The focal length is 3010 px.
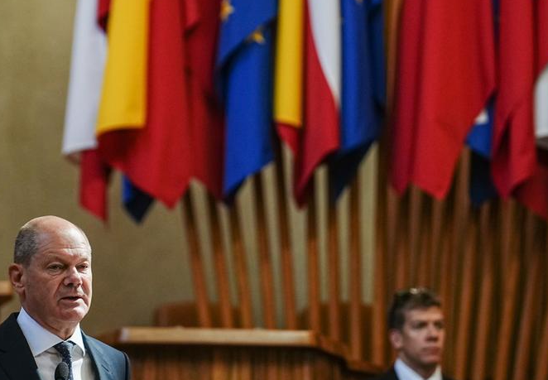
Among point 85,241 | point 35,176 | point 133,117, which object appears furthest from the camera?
point 35,176

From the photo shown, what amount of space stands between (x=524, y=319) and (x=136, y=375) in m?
2.50

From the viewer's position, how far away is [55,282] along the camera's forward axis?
7699mm

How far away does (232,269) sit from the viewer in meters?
16.2

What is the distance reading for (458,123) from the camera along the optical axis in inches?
497

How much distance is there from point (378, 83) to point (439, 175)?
0.63 meters

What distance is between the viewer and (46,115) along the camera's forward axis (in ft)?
50.3

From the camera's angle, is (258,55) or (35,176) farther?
(35,176)

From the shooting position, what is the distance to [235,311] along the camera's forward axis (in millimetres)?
14190

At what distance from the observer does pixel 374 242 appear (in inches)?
523

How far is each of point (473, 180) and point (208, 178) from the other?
1186mm

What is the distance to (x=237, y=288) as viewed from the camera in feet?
41.8

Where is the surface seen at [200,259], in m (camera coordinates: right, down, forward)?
(-0.32, 0.30, 13.11)

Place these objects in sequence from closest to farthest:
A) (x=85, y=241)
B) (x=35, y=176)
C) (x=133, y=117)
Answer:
(x=85, y=241) < (x=133, y=117) < (x=35, y=176)

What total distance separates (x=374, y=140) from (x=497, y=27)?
76 centimetres

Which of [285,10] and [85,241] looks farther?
[285,10]

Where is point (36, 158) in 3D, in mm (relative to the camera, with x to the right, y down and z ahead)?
(-1199, -159, 15222)

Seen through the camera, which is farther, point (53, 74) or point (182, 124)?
point (53, 74)

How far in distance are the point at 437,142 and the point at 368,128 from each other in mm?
303

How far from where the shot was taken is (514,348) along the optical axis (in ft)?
51.1

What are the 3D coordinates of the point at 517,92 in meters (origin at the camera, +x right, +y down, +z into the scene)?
(1.02, -0.41, 12.58)

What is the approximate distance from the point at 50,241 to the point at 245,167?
4519 mm

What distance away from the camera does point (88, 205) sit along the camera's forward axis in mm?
12805
